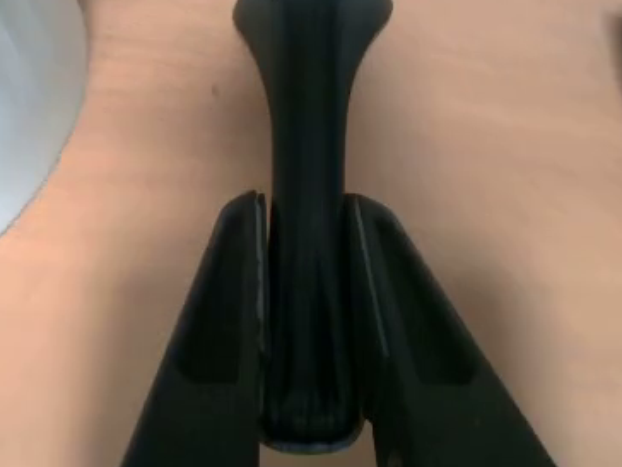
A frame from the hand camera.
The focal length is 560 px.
Query: Estimate the distance between the camera and the point at x=205, y=89. A rough figure will do.
Result: About 169 mm
Query: Estimate the distance between the camera and the point at x=619, y=214. A rough figure will do.
Result: About 155 mm
Query: Estimate the distance between the camera and the point at x=48, y=312. A rough figure will do.
Result: About 138 mm
